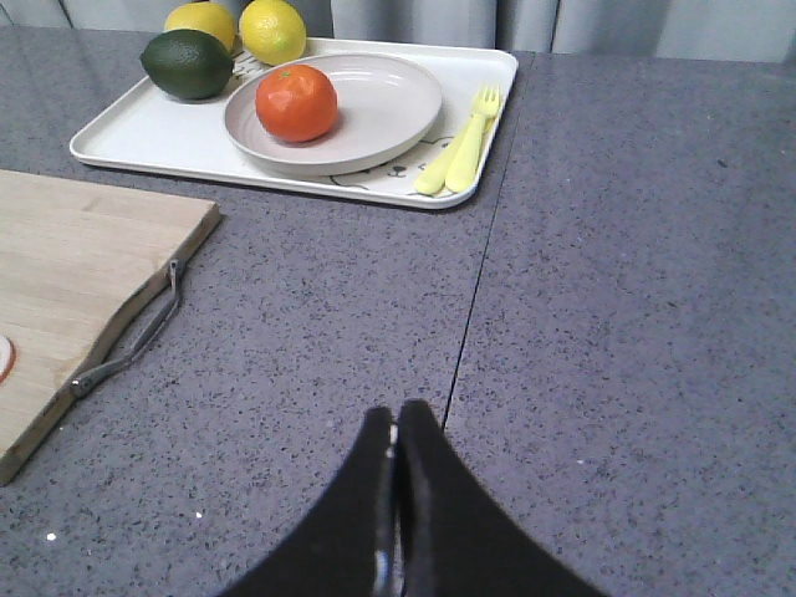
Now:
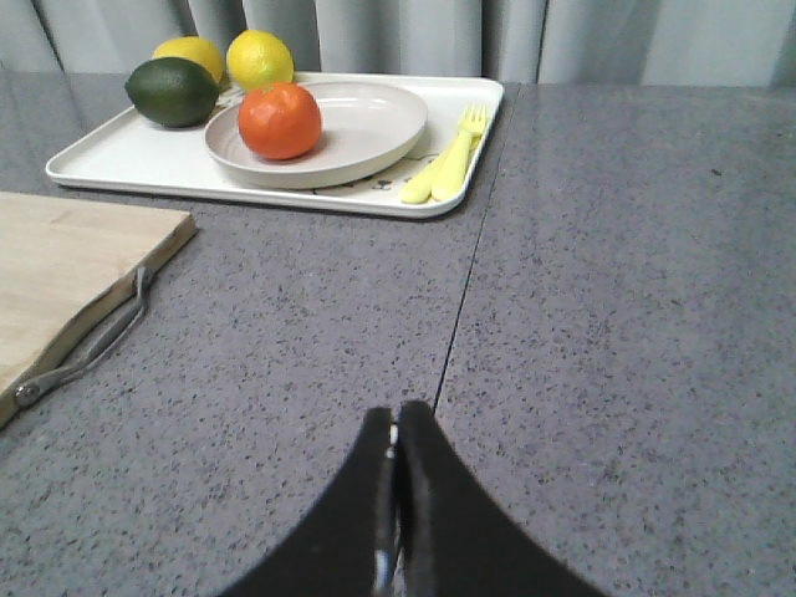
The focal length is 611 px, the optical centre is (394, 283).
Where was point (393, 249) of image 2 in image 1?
[409, 241]
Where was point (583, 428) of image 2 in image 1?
[581, 428]
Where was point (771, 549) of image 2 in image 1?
[737, 544]
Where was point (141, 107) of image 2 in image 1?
[157, 80]
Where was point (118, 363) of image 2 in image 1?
[160, 355]
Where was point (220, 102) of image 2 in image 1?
[235, 70]
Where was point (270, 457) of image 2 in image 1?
[303, 449]
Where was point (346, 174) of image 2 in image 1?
[363, 163]
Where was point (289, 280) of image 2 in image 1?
[311, 273]
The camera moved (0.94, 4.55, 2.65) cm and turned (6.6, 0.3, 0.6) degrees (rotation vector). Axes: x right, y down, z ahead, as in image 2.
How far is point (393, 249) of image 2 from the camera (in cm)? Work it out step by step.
Match in image 1: (409, 241)
Lens distortion: small
Without the rotation = (409, 241) rotated by (-6.6, -0.3, -0.6) degrees = (406, 311)
Parallax in y = 311 - 249 = 62 px
Pixels from centre = 311 - 283 = 28 px
Depth = (focal length * move down - pixels from centre * move ahead) / parallax = (611 * 4.55 - 28 * 2.65) / 62 = (2780.05 - 74.2) / 62 = 2705.85 / 62 = 43.6 cm
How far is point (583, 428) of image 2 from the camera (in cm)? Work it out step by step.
Match in image 1: (581, 428)
Lens distortion: small
Without the rotation = (581, 428) rotated by (-6.6, -0.3, -0.6) degrees = (586, 502)
Parallax in y = 502 - 428 = 74 px
Pixels from centre = 502 - 283 = 219 px
Depth = (focal length * move down - pixels from centre * move ahead) / parallax = (611 * 4.55 - 219 * 2.65) / 74 = (2780.05 - 580.35) / 74 = 2199.7 / 74 = 29.7 cm
